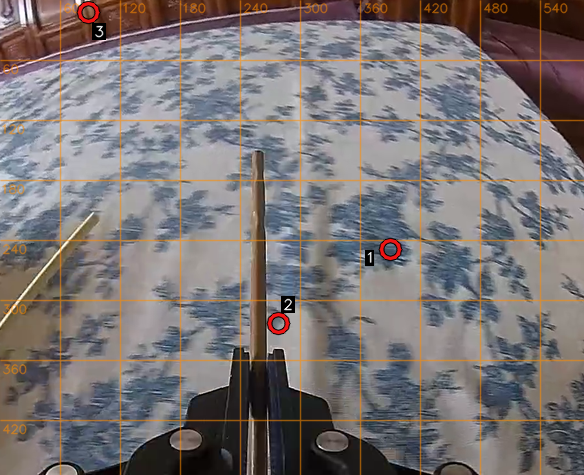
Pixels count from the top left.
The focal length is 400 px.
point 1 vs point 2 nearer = point 2
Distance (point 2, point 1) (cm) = 8
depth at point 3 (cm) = 108
